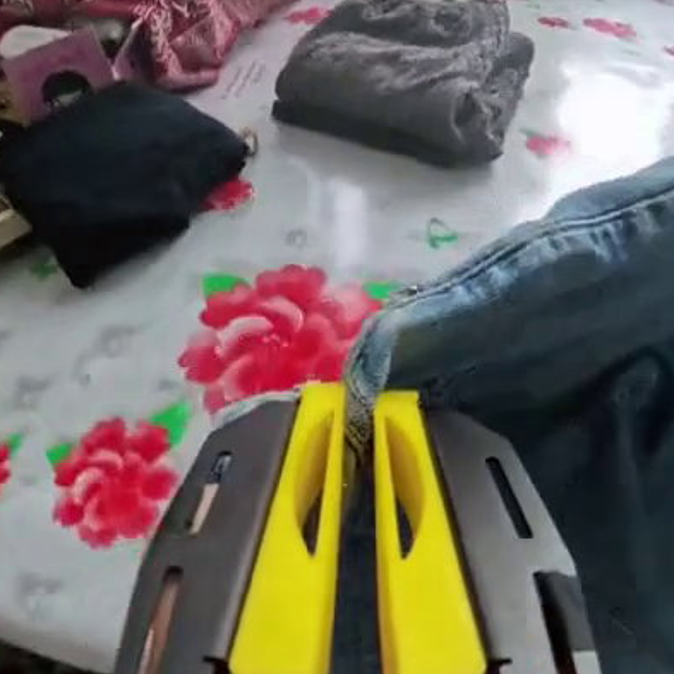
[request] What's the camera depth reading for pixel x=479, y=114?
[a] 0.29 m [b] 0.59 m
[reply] b
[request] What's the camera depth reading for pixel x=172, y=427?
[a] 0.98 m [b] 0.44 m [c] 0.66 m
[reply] b
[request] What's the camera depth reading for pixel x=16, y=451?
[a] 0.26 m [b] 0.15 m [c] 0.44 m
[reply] c
